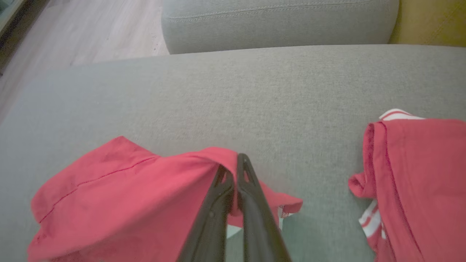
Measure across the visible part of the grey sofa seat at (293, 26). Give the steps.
True size ≈ 54.2 cm
Endpoints: (162, 26), (393, 26)
Size in the image = 393 − 162 = 231 px
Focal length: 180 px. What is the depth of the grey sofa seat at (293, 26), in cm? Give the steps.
Depth = focal length × true size / size in the image = 180 × 54.2 / 231 = 42.2 cm
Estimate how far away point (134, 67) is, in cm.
35.4
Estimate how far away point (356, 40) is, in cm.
37.6
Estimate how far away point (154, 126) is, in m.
0.274
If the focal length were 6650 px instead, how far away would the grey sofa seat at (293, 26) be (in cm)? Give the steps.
Depth = focal length × true size / size in the image = 6650 × 54.2 / 231 = 1560.3 cm
